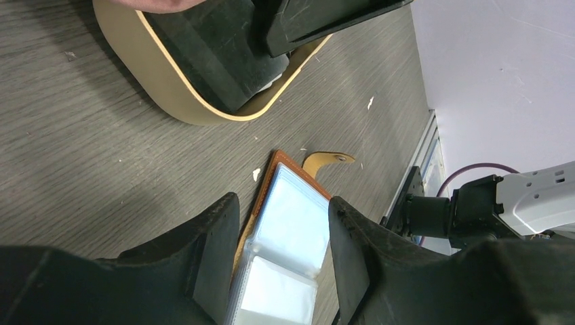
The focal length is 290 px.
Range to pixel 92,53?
0.139 m
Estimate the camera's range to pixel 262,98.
0.173 m
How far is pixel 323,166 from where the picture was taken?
0.296 m
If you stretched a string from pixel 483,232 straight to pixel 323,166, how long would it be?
0.242 m
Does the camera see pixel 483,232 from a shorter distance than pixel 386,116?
yes
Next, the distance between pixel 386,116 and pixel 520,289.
0.433 m
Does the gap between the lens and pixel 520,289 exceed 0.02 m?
yes
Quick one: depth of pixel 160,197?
0.164 m
